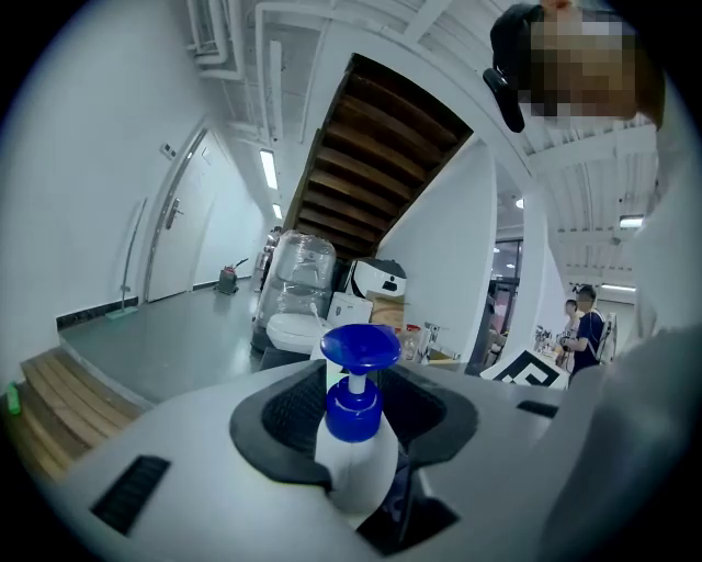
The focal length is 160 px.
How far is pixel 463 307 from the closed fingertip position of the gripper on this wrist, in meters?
1.31

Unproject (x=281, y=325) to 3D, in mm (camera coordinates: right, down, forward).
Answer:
(-436, 276, 969)

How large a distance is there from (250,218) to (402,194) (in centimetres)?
370.9

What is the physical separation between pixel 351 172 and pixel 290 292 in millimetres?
1395

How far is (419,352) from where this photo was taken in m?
0.54

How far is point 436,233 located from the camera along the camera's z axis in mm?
1552

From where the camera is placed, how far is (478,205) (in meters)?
1.12

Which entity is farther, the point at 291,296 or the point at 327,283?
the point at 327,283

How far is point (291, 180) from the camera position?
3039 millimetres

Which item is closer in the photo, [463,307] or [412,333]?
[463,307]

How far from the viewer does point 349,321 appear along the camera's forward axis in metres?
1.12

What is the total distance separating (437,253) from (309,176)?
1.57 m

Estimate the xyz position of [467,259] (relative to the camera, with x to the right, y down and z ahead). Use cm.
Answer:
(92.7, -17.3, 115.8)

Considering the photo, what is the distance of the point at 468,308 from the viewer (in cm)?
105.7

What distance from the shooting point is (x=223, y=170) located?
183.8 centimetres

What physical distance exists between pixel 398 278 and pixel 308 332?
3.240 ft

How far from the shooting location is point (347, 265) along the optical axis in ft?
6.33

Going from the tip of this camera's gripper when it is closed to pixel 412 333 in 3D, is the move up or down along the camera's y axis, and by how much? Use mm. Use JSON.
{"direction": "down", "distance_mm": 383}

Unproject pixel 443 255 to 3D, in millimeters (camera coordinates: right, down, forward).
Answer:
(850, -241, 1402)

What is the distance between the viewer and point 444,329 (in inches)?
46.86

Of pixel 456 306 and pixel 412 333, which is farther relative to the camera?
pixel 412 333

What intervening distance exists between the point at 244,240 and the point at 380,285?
3.76 meters

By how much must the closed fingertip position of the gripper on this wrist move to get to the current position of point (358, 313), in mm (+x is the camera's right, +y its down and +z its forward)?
(38, 167, 1010)

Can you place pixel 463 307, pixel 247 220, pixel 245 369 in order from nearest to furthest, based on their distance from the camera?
pixel 245 369 < pixel 463 307 < pixel 247 220

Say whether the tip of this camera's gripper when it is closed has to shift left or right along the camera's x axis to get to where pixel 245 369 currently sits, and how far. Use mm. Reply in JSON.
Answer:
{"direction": "left", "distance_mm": 768}

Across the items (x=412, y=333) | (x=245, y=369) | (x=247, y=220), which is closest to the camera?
(x=245, y=369)

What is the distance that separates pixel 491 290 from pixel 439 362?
614.0 centimetres
